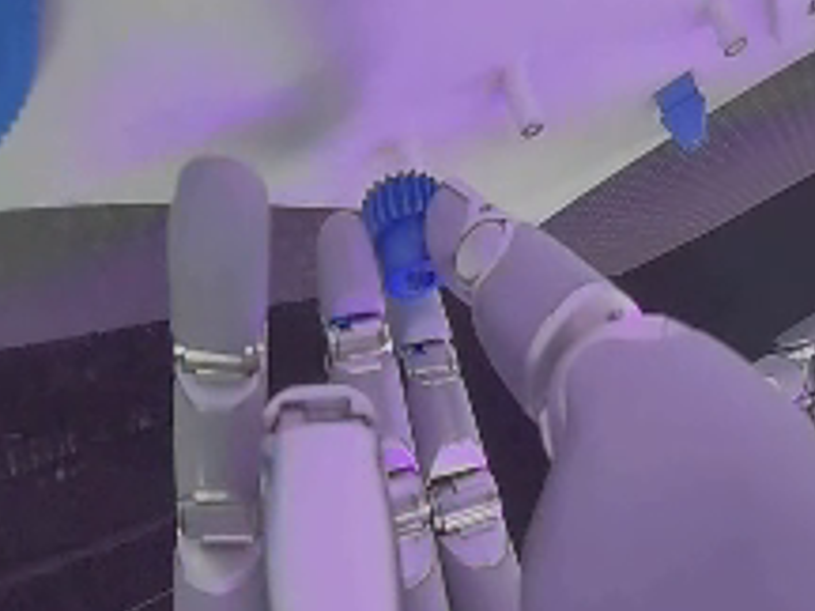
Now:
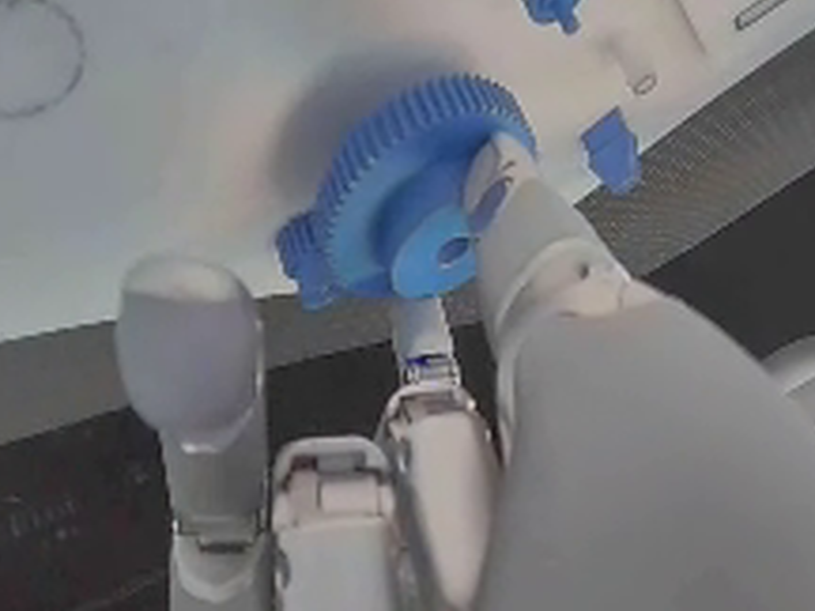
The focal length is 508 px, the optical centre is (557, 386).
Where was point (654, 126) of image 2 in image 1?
[723, 91]
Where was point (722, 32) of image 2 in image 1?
[798, 11]
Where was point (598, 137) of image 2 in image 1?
[671, 97]
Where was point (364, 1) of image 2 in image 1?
out of view
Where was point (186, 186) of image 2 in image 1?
[325, 62]
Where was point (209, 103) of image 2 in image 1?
out of view
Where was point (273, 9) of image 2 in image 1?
out of view
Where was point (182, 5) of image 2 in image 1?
out of view
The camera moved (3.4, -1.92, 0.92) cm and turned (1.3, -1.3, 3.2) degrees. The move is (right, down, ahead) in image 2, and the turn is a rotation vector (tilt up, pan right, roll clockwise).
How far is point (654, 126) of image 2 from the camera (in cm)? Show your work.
Same point in image 1: (723, 91)
Lens distortion: too large to triangulate
Estimated depth: about 23.9 cm
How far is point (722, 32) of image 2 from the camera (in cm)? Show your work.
Same point in image 1: (798, 11)
Lens distortion: too large to triangulate
Estimated depth: about 16.0 cm
